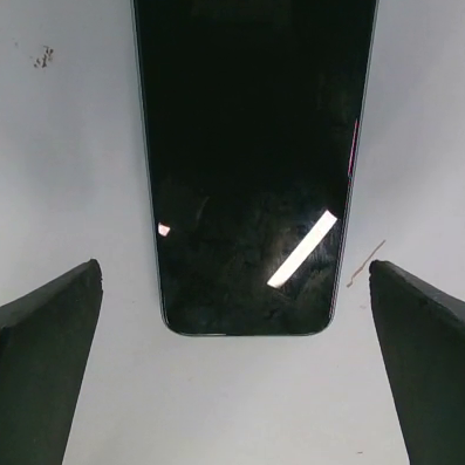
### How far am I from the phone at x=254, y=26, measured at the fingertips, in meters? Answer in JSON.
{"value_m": 0.076}

